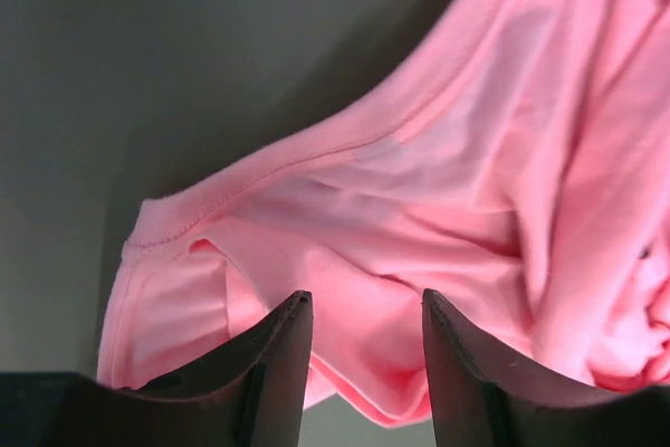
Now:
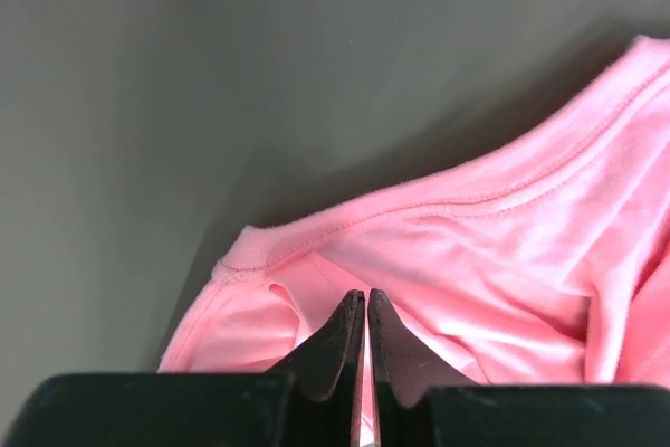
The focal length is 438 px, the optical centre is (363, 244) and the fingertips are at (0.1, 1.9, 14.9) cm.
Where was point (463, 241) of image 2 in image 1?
[373, 181]
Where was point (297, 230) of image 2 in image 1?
[198, 196]
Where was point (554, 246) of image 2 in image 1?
[459, 166]
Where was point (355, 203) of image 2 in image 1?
[252, 160]
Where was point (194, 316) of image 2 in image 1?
[118, 303]
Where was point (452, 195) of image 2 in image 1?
[349, 138]
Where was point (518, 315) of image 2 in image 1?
[449, 243]
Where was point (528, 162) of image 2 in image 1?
[413, 89]
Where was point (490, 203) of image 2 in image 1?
[388, 138]
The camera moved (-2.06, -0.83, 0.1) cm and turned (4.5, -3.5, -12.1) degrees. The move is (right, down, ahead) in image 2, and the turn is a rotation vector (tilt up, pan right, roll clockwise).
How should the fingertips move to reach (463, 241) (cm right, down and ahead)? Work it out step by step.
In image 1: (373, 181)
Lens distortion: small
Without the rotation = (373, 181) rotated by (-4.5, 3.5, 12.1) degrees = (409, 222)
Disparity in x = 409 − 463 = -54 px
Pixels from centre = 409 − 363 = 46 px
Depth = (focal length × move right − pixels from centre × move ahead) ÷ disparity = (438 × (-2.06) − 46 × 0.1) ÷ (-54) = (-902.28 − 4.6) ÷ (-54) = -906.88 ÷ (-54) = 16.8 cm
Right of the camera = (x − centre x) × depth ÷ focal length = (463 − 363) × 16.8 ÷ 438 = 3.8 cm
Down from the camera = (y − centre y) × depth ÷ focal length = (241 − 244) × 16.8 ÷ 438 = -0.1 cm
Offset = (right, down, depth) − fingertips = (3.8, -0.1, 16.8) − (0.1, 1.9, 14.9) = (3.7, -2.0, 1.9) cm
Would closing now pinch that exact spot? no
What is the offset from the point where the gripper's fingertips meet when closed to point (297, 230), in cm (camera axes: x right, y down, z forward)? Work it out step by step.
In image 1: (198, 196)
Lens distortion: small
Without the rotation = (198, 196) rotated by (-4.5, 3.5, 12.1) degrees = (239, 201)
Disparity in x = 239 − 297 = -58 px
Pixels from centre = 239 − 363 = -124 px
Depth = (focal length × move right − pixels from centre × move ahead) ÷ disparity = (438 × (-2.06) − (-124) × 0.1) ÷ (-58) = (-902.28 − (-12.4)) ÷ (-58) = -889.88 ÷ (-58) = 15.3 cm
Right of the camera = (x − centre x) × depth ÷ focal length = (297 − 363) × 15.3 ÷ 438 = -2.3 cm
Down from the camera = (y − centre y) × depth ÷ focal length = (230 − 244) × 15.3 ÷ 438 = -0.5 cm
Offset = (right, down, depth) − fingertips = (-2.3, -0.5, 15.3) − (0.1, 1.9, 14.9) = (-2.4, -2.4, 0.4) cm
Would closing now pinch that exact spot? no
